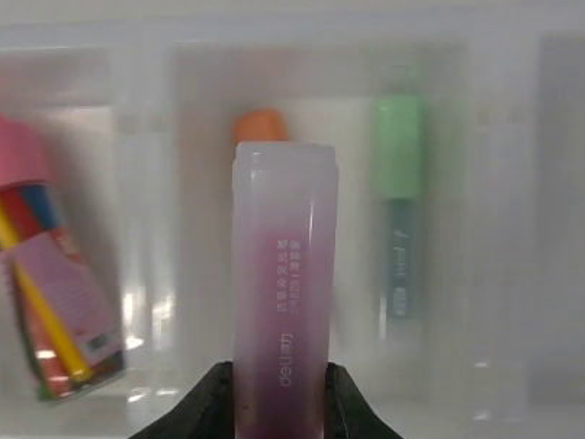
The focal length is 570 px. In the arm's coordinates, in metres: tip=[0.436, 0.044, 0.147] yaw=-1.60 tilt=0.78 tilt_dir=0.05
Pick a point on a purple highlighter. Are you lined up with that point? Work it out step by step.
Purple highlighter: at (283, 179)
Where the gripper would land if lowered vertically: (279, 378)
Gap right in the picture ≈ 0.004 m
Gap up in the picture ≈ 0.049 m
Picture right, in the arm's axes = (cos(yaw), sin(yaw)) = (cos(-1.60), sin(-1.60)) = (-0.029, -1.000)
Picture up, in the arm's axes = (-sin(yaw), cos(yaw)) = (1.000, -0.029)
Move = gap right × picture right + gap up × picture up = 0.004 × (-0.029, -1.000) + 0.049 × (1.000, -0.029) = (0.049, -0.005) m
New position = tip + move = (0.436, 0.044) + (0.049, -0.005) = (0.485, 0.039) m
Distance to move = √(0.049² + (-0.005)²) = 0.049 m
Lined up (within 0.02 m)? 0.049 ≥ 0.02, so no
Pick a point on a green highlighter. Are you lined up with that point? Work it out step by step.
Green highlighter: at (397, 114)
Where the gripper would land if lowered vertically: (279, 378)
Gap right in the picture ≈ 0.037 m
Gap up in the picture ≈ 0.093 m
Picture right, in the arm's axes = (cos(yaw), sin(yaw)) = (cos(-1.60), sin(-1.60)) = (-0.029, -1.000)
Picture up, in the arm's axes = (-sin(yaw), cos(yaw)) = (1.000, -0.029)
Move = gap right × picture right + gap up × picture up = 0.037 × (-0.029, -1.000) + 0.093 × (1.000, -0.029) = (0.092, -0.040) m
New position = tip + move = (0.436, 0.044) + (0.092, -0.040) = (0.528, 0.004) m
Distance to move = √(0.092² + (-0.040)²) = 0.100 m
Lined up (within 0.02 m)? 0.100 ≥ 0.02, so no
